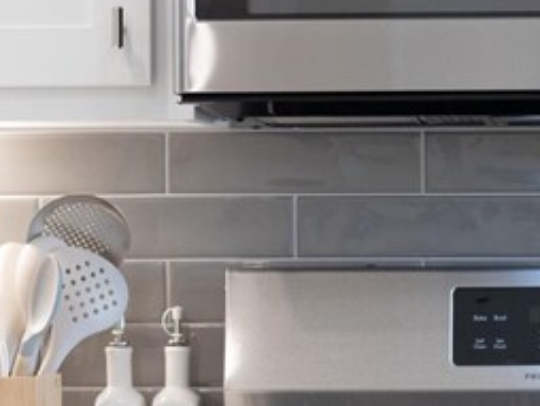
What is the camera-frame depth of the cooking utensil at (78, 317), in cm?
231.2
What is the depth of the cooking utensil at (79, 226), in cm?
239.5
